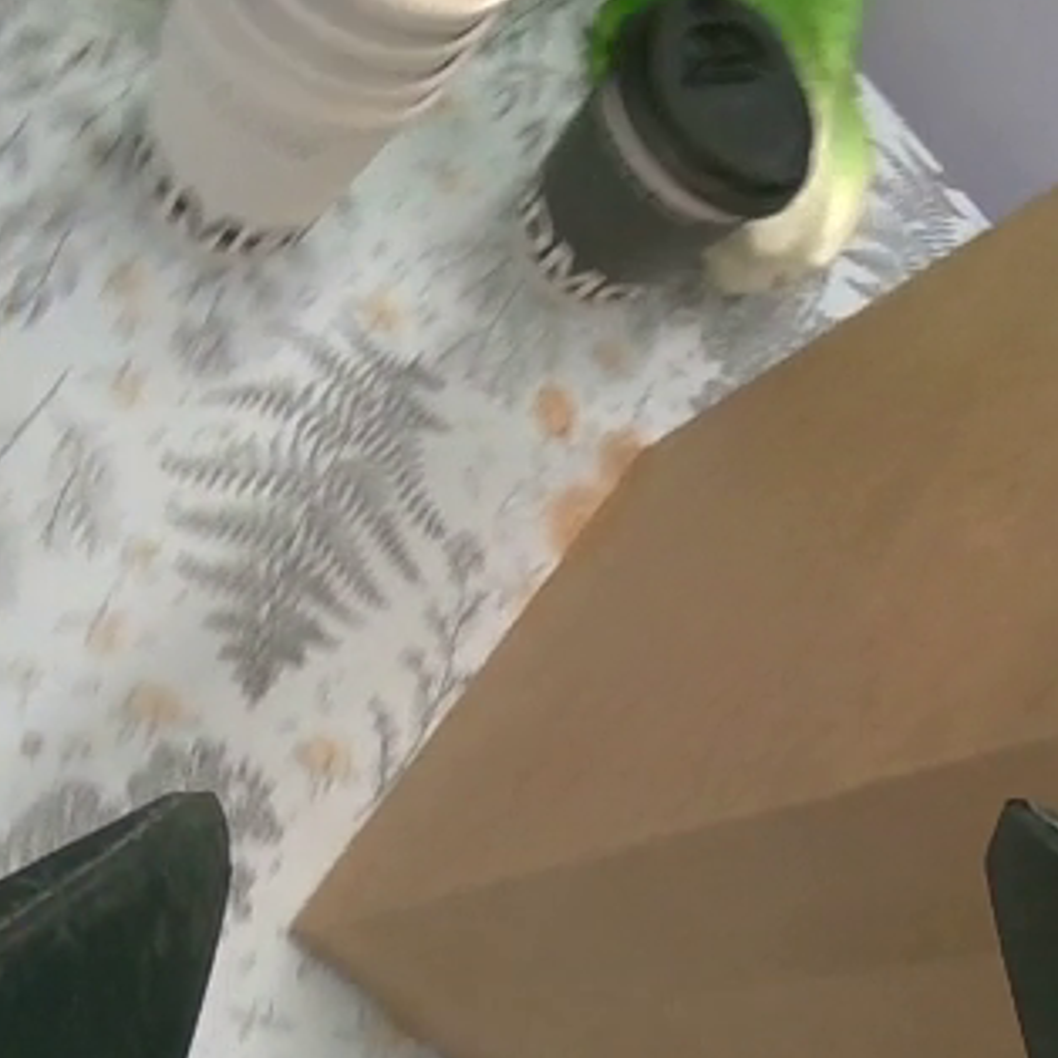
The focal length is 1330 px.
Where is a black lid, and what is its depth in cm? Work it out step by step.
Position in the image: (709, 89)
Edges: (635, 14), (805, 183)
Span in the image = sqrt((805 - 635)^2 + (183 - 14)^2) = 240 px
Actual span: about 8.5 cm
Depth = focal length * actual span / span in the image = 1330 * 8.5 / 240 = 47.1 cm
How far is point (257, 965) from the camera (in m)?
0.418
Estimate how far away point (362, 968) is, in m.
0.418
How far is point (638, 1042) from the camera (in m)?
0.362
